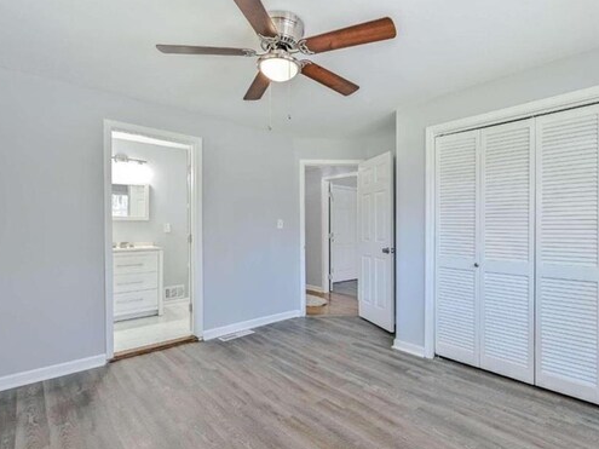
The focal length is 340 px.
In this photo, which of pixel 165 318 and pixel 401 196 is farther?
pixel 165 318

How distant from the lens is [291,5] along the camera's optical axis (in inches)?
69.3

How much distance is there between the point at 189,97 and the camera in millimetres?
3082

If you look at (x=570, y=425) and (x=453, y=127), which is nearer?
(x=570, y=425)

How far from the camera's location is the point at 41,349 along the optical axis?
2693mm

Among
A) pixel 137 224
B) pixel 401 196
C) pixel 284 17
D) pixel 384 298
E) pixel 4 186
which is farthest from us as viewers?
pixel 137 224

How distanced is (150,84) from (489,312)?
332 centimetres

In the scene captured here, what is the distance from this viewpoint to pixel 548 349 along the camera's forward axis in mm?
2350

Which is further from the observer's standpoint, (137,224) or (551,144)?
(137,224)

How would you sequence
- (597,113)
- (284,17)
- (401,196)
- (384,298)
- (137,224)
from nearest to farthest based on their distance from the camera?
(284,17)
(597,113)
(401,196)
(384,298)
(137,224)

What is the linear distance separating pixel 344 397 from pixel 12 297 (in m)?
2.56

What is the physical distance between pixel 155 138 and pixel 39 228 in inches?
48.8

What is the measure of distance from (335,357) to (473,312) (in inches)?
49.3

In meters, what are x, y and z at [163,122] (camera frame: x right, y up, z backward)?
(-1.30, 0.98, -3.32)

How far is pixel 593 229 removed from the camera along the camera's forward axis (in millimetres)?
2164

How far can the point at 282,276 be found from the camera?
169 inches

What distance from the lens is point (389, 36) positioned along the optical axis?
160 centimetres

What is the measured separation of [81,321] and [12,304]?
480 millimetres

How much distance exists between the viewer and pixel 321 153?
4.45m

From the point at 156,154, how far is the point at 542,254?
476 cm

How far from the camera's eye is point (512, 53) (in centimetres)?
222

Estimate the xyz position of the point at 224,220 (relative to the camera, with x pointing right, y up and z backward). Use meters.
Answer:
(-0.82, 0.04, -3.76)

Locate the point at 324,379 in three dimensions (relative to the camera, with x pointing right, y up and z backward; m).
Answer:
(0.20, -1.21, -2.61)
